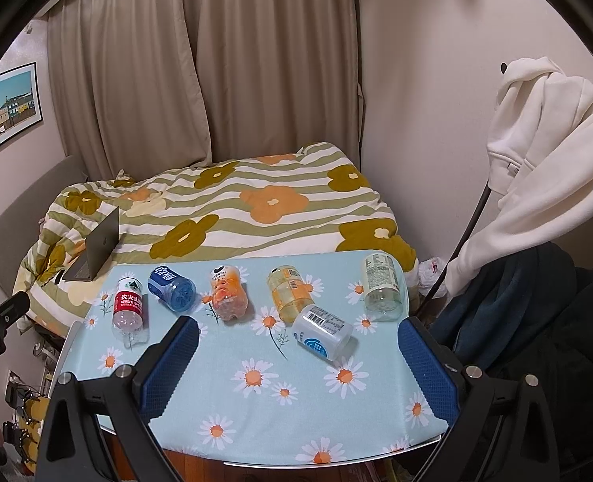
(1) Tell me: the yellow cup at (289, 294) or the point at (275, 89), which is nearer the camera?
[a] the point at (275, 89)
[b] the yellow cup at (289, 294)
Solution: [b] the yellow cup at (289, 294)
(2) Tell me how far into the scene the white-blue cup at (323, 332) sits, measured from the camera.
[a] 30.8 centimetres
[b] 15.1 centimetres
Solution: [a] 30.8 centimetres
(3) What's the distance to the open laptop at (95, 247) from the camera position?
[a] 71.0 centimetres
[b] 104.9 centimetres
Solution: [a] 71.0 centimetres
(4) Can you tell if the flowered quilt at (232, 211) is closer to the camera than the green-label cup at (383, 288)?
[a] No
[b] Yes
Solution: [a] No
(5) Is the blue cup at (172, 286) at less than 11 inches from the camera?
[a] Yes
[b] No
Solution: [b] No
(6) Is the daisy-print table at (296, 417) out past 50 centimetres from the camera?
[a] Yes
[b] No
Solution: [b] No
